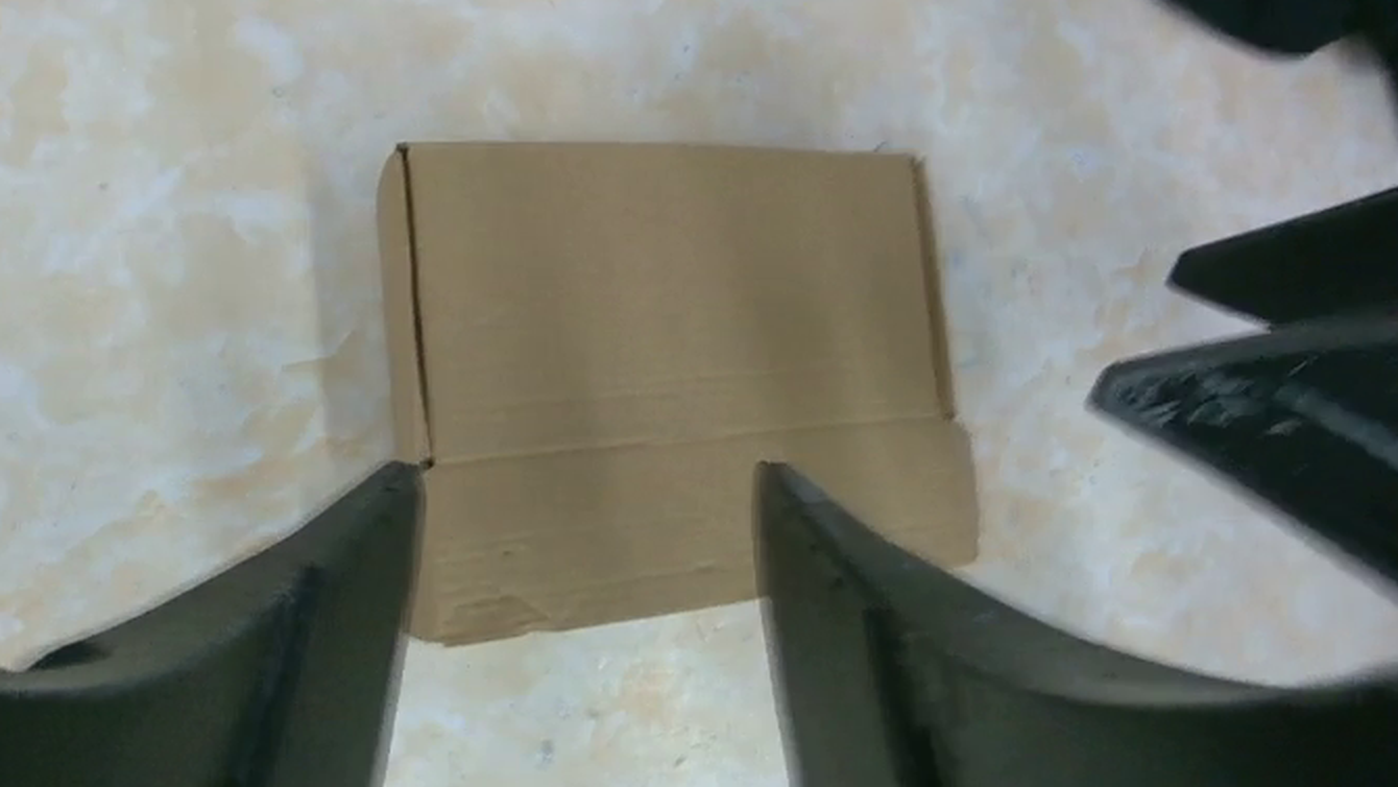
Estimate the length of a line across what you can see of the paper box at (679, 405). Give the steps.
Real size ≈ 14.1 cm
Endpoints: (658, 144), (696, 608)
Size in the image = sqrt((696 - 658)^2 + (608 - 144)^2) = 466 px
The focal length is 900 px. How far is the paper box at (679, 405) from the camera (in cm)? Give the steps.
Distance from the camera = focal length * real size / size in the image = 900 * 14.1 / 466 = 27.2 cm
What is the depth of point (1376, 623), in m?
0.416
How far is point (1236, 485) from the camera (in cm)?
19.0
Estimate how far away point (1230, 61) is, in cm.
43.6
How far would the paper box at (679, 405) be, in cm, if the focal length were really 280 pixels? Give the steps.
Distance from the camera = focal length * real size / size in the image = 280 * 14.1 / 466 = 8.5 cm
